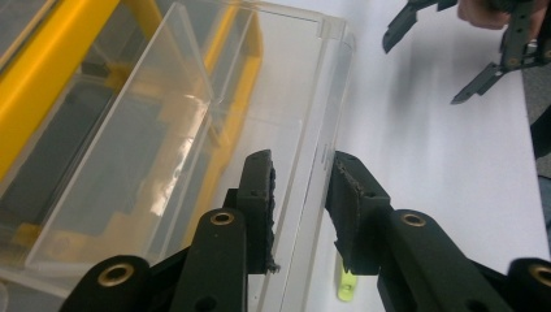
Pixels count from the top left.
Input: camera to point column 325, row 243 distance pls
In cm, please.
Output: 27.0
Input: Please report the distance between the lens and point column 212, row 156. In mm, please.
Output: 280
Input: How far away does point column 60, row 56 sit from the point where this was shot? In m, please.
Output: 0.095
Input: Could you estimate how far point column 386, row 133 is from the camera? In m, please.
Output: 0.314
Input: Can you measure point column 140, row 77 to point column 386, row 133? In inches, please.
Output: 10.0
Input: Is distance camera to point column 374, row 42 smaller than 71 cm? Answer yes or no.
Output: Yes
